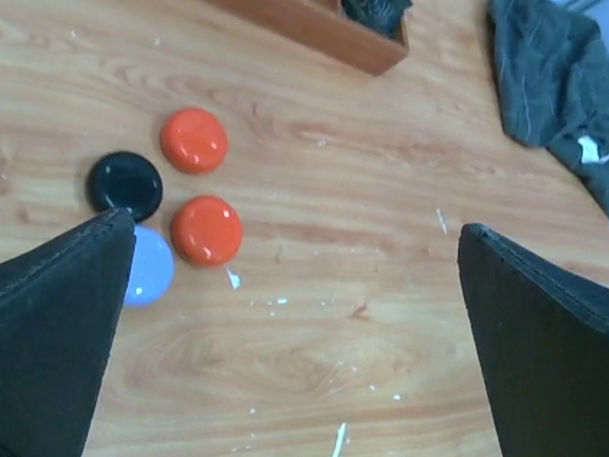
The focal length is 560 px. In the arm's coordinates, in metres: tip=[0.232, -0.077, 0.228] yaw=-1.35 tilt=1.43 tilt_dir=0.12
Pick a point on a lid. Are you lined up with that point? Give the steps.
Lid: pixel (124, 180)
Going straight down, the gripper lands at: (59, 353)
Offset right in the picture ≈ 0.011 m
Offset up in the picture ≈ 0.105 m
Picture right, in the arm's axes = (cos(yaw), sin(yaw)) = (cos(-1.35), sin(-1.35)) = (0.219, -0.976)
Picture up, in the arm's axes = (-sin(yaw), cos(yaw)) = (0.976, 0.219)
Move = offset right * picture right + offset up * picture up = 0.011 * (0.219, -0.976) + 0.105 * (0.976, 0.219) = (0.105, 0.012) m
Goal = tip + move = (0.232, -0.077) + (0.105, 0.012) = (0.337, -0.065) m
Distance to move = sqrt(0.105^2 + 0.012^2) = 0.106 m
Lined up (within 0.02 m)? 0.106 >= 0.02, so no
